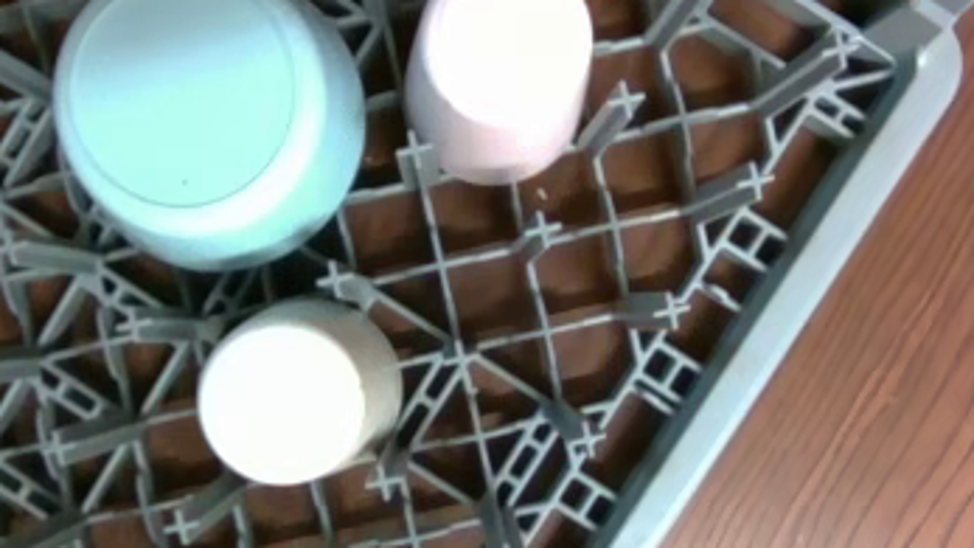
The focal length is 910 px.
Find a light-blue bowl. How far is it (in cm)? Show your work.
Position in the image: (206, 77)
Edges: (106, 212), (310, 7)
Size in pixels = sqrt((310 - 106)^2 + (212 - 7)^2) = 289 px
Physical size: about 10.4 cm
Depth = focal length * physical size / size in pixels = 910 * 10.4 / 289 = 32.7 cm
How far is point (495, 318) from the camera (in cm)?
40.9
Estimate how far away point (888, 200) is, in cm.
40.7
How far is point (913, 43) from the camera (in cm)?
36.7
